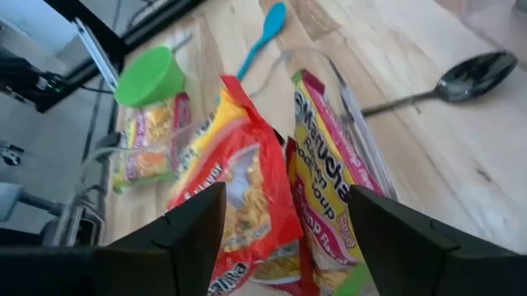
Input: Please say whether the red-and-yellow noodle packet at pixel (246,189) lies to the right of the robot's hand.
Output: No
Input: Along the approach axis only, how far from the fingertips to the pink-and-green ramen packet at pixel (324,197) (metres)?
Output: 0.049
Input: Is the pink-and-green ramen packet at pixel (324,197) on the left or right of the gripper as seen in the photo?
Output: right
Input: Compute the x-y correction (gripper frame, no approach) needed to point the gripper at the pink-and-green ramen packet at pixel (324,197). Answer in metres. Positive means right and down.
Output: 0.027, 0.031
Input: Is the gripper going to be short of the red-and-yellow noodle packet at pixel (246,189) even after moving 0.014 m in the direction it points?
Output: Yes
